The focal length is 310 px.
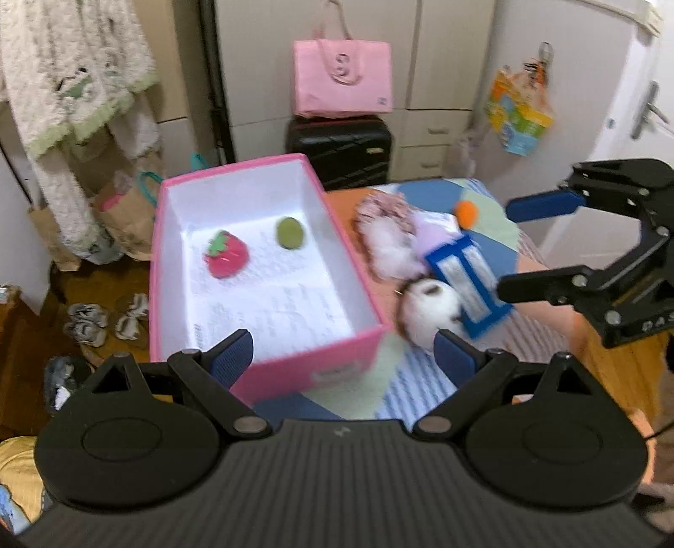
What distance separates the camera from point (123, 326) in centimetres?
97.6

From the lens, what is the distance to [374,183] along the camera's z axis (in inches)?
43.13

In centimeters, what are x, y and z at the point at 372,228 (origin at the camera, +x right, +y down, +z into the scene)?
(4.1, -4.0, 40.0)

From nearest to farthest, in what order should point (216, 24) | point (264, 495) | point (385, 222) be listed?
point (264, 495) < point (385, 222) < point (216, 24)

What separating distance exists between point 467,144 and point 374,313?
4.099 ft

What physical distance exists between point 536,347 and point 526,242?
8.23 inches

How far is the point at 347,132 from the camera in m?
0.96

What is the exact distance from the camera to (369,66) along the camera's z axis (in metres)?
0.88

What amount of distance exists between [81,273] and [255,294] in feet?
4.55

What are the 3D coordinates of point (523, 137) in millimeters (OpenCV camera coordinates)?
(613, -411, 863)

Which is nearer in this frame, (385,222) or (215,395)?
(215,395)

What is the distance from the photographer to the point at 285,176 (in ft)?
1.45

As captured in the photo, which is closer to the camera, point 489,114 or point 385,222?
point 385,222

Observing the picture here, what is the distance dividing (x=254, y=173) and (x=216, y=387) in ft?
1.27

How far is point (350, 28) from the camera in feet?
2.77

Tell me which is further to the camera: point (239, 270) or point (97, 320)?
point (97, 320)

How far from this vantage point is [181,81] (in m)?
0.91

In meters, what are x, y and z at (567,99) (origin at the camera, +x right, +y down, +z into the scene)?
(0.713, -0.504, 0.695)

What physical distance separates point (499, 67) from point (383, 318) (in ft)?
4.07

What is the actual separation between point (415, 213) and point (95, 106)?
2.756 feet

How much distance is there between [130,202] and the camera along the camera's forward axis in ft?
2.85

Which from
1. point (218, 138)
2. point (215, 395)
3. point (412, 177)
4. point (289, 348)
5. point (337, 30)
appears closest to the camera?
point (215, 395)

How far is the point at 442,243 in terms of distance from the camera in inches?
16.71
